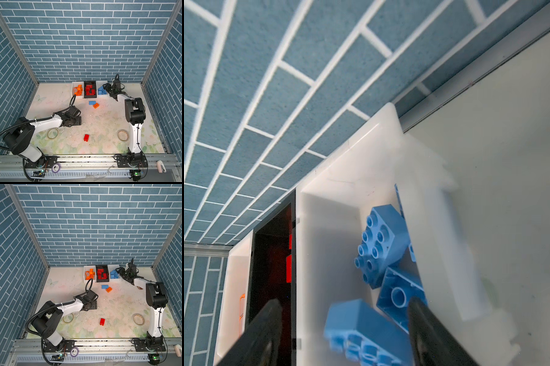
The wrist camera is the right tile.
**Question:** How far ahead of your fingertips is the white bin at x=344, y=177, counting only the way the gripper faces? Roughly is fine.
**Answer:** About 4 in

